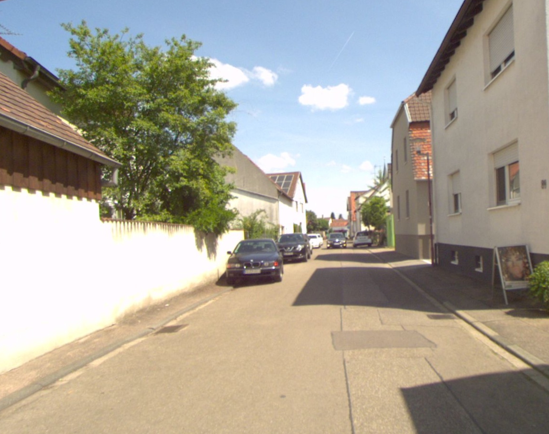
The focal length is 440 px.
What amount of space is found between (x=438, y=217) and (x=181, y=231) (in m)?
9.53

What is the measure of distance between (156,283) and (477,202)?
837 centimetres

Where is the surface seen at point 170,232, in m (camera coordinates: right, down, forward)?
(-2.49, 0.41, 11.35)

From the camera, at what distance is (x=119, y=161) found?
1390 cm

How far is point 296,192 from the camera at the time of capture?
52183 mm

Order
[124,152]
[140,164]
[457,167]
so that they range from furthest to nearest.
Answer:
[140,164], [457,167], [124,152]

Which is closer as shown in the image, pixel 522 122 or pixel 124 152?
pixel 522 122

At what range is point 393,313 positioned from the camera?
857 centimetres

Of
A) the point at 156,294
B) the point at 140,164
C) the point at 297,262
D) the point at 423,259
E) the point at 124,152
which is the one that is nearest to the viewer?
the point at 156,294

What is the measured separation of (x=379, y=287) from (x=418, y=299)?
2.14 m

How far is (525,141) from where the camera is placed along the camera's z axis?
8.06 metres

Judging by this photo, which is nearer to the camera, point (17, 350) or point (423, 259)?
point (17, 350)

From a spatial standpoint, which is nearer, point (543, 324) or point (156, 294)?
point (543, 324)

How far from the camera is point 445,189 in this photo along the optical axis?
14659 millimetres

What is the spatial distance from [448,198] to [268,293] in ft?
23.0

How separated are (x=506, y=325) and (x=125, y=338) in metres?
6.60

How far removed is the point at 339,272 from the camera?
1742 cm

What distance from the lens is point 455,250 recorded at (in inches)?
527

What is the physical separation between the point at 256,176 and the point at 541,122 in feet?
82.6

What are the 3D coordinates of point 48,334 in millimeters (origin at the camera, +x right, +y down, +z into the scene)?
(-3091, 1665, 6550)

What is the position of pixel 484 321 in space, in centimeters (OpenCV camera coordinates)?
(381, 188, 734)

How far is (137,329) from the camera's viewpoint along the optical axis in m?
8.60

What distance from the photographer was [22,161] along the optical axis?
6.22 m
